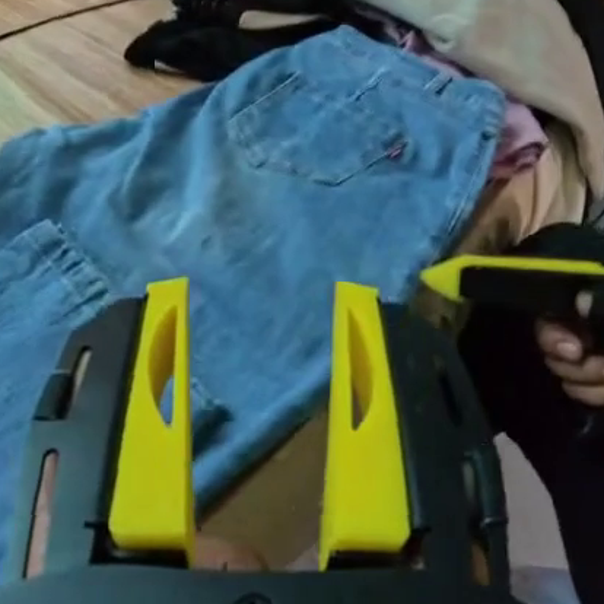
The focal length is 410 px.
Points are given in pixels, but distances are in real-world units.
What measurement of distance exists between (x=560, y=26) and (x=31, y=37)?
0.98 m

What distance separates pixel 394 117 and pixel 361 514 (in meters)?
0.49

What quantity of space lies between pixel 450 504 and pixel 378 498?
14 millimetres

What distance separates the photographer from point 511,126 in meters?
0.51

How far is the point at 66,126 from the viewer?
394mm

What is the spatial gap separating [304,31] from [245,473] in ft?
2.34

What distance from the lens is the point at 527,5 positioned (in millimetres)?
515

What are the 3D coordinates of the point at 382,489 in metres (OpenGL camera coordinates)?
(0.016, -0.034, -0.072)

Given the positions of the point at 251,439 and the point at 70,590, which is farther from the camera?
the point at 251,439

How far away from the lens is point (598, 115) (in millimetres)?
593

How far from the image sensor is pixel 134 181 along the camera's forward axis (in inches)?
14.35

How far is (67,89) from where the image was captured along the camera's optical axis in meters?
0.50

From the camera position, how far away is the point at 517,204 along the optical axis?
0.54 meters

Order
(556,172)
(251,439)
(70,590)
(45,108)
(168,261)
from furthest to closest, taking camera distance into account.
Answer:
(556,172) → (45,108) → (168,261) → (251,439) → (70,590)

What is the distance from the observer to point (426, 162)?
1.416 ft

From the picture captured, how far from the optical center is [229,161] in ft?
1.33

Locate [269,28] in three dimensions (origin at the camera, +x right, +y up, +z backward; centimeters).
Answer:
(-4.7, 48.8, -64.1)

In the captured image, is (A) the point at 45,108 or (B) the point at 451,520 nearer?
(B) the point at 451,520

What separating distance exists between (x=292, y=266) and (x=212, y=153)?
0.537 feet

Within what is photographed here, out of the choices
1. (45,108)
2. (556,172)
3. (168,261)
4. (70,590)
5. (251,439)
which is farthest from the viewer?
(556,172)

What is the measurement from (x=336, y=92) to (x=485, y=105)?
0.647 ft

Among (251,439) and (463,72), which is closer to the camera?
(251,439)

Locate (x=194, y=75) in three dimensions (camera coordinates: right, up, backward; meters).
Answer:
(-0.154, 0.341, -0.548)
